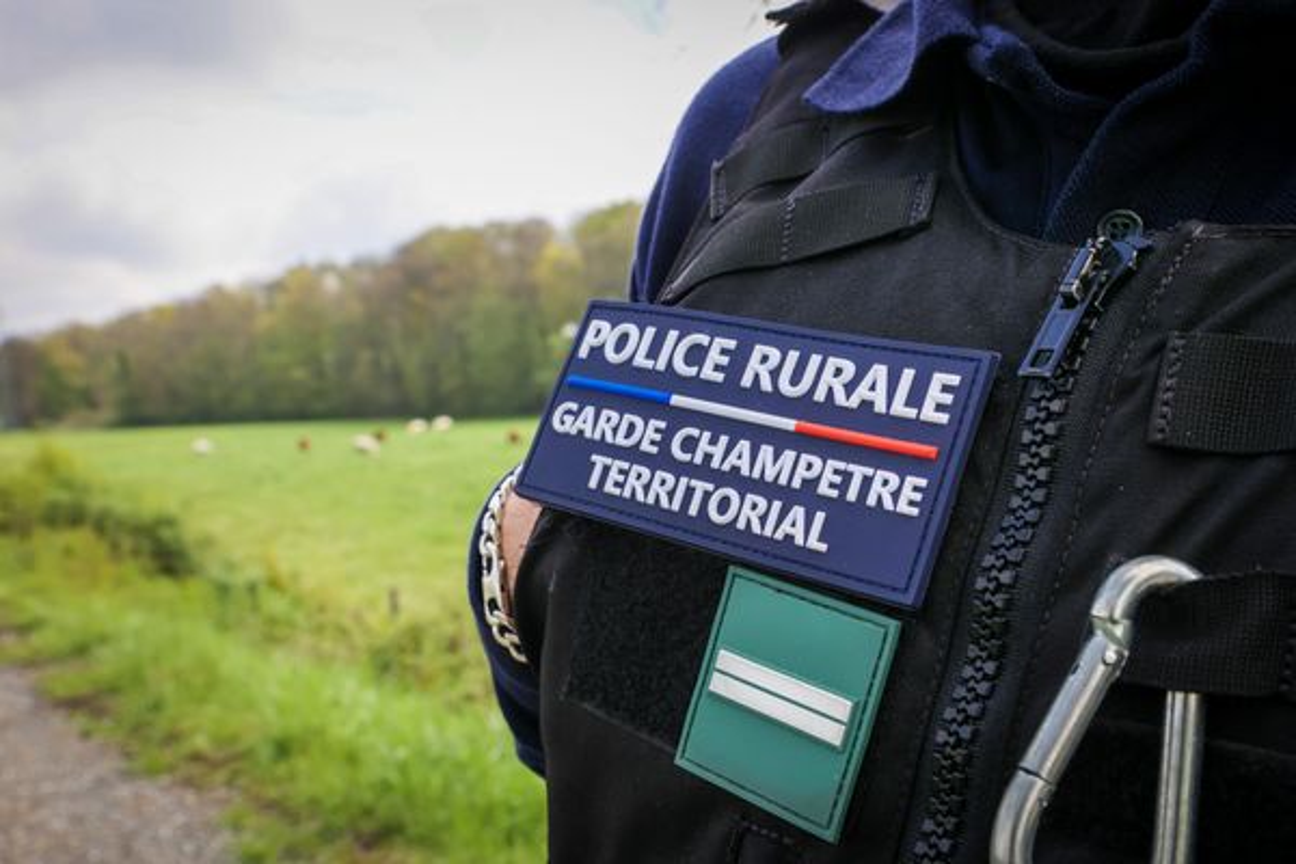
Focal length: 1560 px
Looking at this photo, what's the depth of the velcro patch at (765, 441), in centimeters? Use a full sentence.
From where the picture was taken, the velcro patch at (765, 441) is about 43.6 cm away.
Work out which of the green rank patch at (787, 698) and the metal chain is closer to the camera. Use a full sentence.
Of the green rank patch at (787, 698) and the metal chain, the lower depth value goes to the green rank patch.
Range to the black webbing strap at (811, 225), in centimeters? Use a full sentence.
From the viewpoint of this photo, the black webbing strap at (811, 225) is 45.6 cm away.
